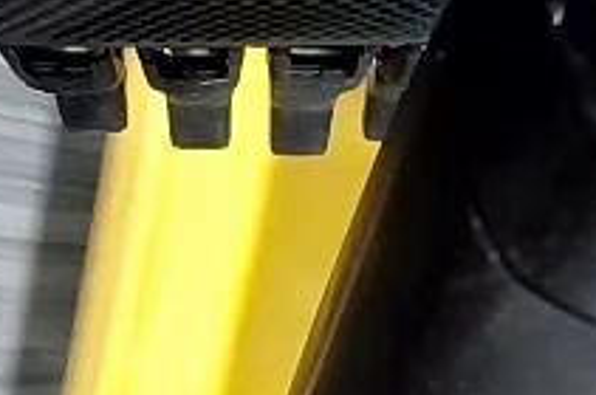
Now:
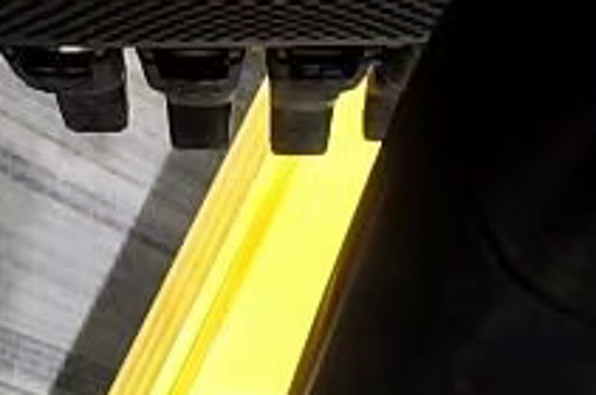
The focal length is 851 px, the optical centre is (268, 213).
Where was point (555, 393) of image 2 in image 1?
on the gripper
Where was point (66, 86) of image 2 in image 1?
on the gripper
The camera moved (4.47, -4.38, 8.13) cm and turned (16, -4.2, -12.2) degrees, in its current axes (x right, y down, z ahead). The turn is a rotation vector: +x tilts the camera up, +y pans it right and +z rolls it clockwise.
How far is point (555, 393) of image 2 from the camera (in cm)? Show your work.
Same point in image 1: it moves with the camera, so can't triangulate
Estimated depth ≈ 6.1 cm
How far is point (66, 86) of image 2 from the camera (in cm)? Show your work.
Same point in image 1: it moves with the camera, so can't triangulate
Estimated depth ≈ 15.9 cm
